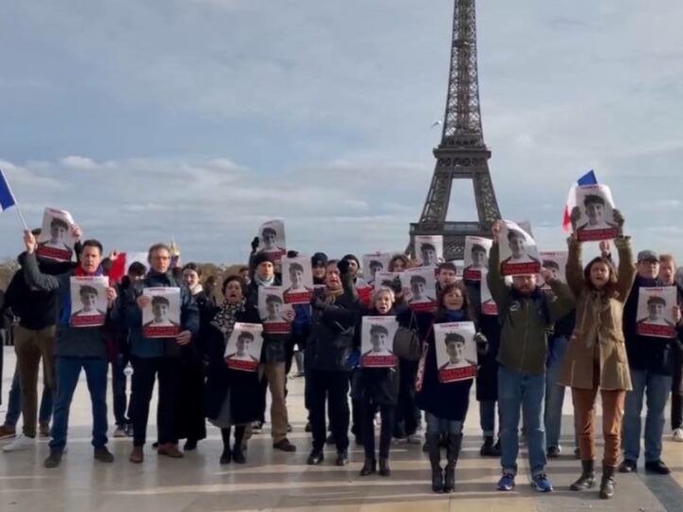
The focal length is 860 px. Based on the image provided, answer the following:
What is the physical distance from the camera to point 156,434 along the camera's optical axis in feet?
29.5

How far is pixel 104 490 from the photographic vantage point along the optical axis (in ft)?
22.4

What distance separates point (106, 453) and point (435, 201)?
4687 cm

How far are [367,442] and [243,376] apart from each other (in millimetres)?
1391

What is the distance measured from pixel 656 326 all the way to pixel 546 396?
138 centimetres

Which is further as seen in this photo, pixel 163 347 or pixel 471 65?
pixel 471 65

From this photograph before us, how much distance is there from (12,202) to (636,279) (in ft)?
21.0

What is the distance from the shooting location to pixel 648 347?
7.27m

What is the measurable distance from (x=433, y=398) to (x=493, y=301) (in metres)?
1.06

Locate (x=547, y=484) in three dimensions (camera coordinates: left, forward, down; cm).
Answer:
(-160, 654, 177)

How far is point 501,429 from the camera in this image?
671 centimetres

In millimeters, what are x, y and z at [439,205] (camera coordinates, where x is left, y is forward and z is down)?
(-6187, 53660, -3197)

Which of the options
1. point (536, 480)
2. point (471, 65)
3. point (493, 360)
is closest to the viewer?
point (536, 480)

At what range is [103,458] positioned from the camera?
25.8 feet

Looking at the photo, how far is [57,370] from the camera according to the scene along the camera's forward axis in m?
7.95

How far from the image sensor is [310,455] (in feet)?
25.5

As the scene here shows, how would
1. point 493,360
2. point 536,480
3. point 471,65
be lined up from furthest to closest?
point 471,65, point 493,360, point 536,480

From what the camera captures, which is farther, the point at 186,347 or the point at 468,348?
the point at 186,347

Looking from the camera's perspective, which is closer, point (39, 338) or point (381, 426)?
point (381, 426)

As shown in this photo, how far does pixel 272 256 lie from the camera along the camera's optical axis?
941cm

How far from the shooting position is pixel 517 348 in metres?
6.56

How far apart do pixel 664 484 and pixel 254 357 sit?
3628 mm

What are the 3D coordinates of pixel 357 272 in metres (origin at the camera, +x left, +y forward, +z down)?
(-0.15, 8.12, 0.16)
